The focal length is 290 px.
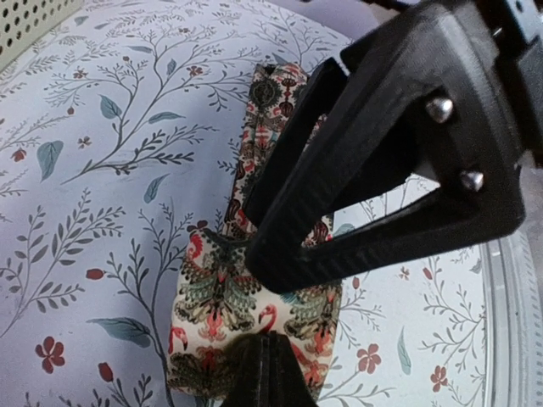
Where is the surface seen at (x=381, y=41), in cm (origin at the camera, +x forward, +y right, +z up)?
(6.2, 2.8, 4.0)

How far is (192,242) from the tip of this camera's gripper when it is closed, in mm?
46

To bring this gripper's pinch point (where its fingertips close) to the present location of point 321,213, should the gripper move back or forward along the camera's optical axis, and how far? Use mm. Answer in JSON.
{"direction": "back", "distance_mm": 21}

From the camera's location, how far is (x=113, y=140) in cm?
17.3

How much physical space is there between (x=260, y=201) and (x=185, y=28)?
11.01 inches

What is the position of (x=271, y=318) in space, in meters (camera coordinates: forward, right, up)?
(0.091, 0.001, -0.040)

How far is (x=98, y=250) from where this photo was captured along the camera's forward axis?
5.21 inches

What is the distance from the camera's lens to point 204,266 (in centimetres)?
9.4

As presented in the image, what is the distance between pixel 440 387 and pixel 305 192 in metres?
0.180

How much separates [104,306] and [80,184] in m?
0.076

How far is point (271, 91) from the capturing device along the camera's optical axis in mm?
236

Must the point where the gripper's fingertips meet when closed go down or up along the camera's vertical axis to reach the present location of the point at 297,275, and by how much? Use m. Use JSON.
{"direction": "up", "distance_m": 0.030}

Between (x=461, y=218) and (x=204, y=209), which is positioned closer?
(x=461, y=218)

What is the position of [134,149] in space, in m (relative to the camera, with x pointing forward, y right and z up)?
(0.175, -0.088, 0.033)

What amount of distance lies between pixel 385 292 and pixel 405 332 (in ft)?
0.101

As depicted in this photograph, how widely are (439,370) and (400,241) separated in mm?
150

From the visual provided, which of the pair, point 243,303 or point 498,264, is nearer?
point 243,303

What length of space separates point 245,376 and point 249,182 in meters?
0.128

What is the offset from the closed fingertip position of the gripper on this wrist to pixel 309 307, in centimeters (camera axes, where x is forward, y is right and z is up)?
(0.1, 1.3, 1.5)

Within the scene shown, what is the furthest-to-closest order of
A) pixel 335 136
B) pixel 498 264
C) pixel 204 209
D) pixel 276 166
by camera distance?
pixel 498 264 → pixel 204 209 → pixel 276 166 → pixel 335 136

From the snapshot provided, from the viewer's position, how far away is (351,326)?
152 mm

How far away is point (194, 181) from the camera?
0.575 feet

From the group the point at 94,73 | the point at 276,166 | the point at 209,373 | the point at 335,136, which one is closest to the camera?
the point at 335,136

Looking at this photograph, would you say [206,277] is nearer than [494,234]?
No

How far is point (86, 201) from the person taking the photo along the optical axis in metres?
0.144

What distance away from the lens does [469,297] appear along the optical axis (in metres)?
0.193

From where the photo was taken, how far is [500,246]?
248mm
